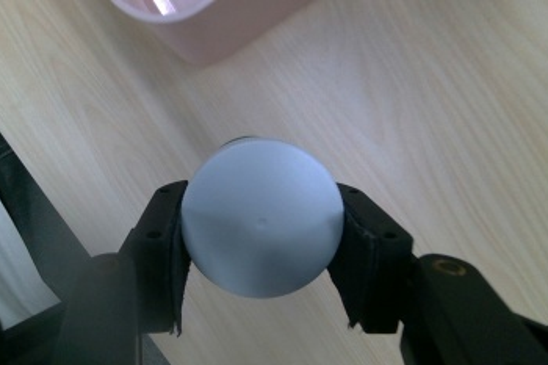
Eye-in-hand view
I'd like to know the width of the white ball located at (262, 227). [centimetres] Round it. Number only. 4
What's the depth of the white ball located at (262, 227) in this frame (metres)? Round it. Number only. 0.08
